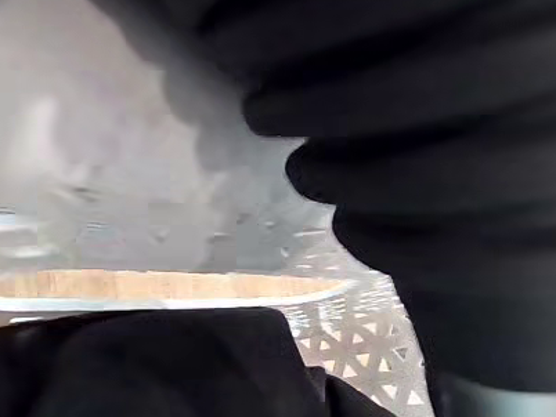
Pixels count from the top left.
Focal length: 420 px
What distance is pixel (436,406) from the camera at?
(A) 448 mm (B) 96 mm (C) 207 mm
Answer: (B) 96 mm
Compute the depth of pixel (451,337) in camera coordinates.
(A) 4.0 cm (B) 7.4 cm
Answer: (B) 7.4 cm
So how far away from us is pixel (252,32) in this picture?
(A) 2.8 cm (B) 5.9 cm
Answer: (B) 5.9 cm
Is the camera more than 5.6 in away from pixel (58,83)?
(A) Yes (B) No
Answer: (B) No
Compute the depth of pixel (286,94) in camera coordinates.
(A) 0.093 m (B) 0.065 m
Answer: (B) 0.065 m
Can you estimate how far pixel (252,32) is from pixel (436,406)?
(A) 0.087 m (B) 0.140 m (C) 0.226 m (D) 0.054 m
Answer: (A) 0.087 m
